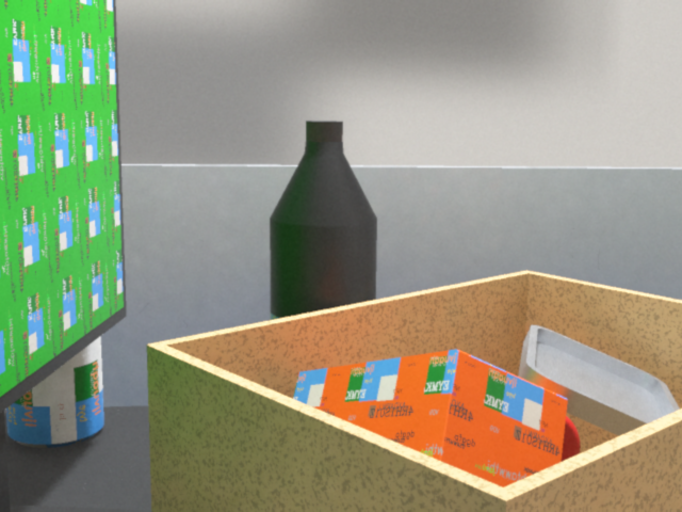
distance from camera to the point at x=466, y=173 (millimetres)	1167
nearer the camera, the point at x=501, y=238 or the point at x=155, y=464	point at x=155, y=464
the tray at x=595, y=382 observed depth (millimetres)	666
depth at the point at x=116, y=314 (millimetres)	811
distance from the tray at x=595, y=382 to the point at x=648, y=291 (millimetres)	602
camera range to the point at x=30, y=420 (millimetres)	845
